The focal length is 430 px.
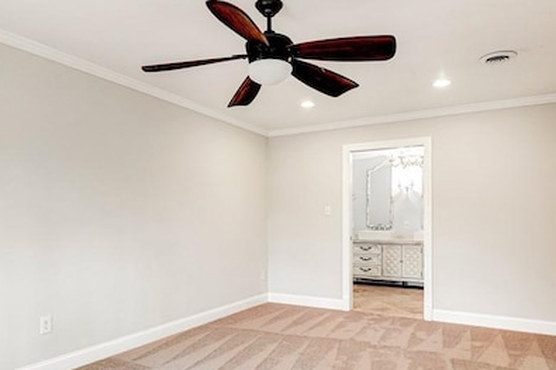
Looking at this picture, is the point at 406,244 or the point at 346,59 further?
the point at 406,244

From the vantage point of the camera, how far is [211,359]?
3.43 meters

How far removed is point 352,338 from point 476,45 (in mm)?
2713

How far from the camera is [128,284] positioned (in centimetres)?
372

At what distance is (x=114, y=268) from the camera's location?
3591 millimetres

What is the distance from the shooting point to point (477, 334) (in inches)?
168

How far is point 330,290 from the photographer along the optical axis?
540 centimetres

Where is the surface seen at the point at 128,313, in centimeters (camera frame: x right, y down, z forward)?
(-132, 113, 370)

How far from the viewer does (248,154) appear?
18.2 feet

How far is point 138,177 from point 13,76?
1289mm

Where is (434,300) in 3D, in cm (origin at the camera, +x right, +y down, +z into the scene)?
(173, 129, 482)

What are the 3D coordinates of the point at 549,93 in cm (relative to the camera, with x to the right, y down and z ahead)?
(263, -88, 435)

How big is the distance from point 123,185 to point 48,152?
2.38 feet

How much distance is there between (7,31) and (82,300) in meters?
1.99

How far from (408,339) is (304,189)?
2298mm

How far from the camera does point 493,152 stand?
466cm

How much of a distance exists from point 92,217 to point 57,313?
0.77 meters

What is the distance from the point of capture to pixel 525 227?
4468 mm

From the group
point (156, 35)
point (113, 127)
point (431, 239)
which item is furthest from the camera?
point (431, 239)

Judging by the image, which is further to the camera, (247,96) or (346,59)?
(247,96)

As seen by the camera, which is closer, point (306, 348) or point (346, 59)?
point (346, 59)

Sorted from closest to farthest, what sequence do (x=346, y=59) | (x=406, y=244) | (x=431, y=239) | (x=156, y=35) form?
(x=346, y=59)
(x=156, y=35)
(x=431, y=239)
(x=406, y=244)

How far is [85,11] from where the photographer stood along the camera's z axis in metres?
2.59
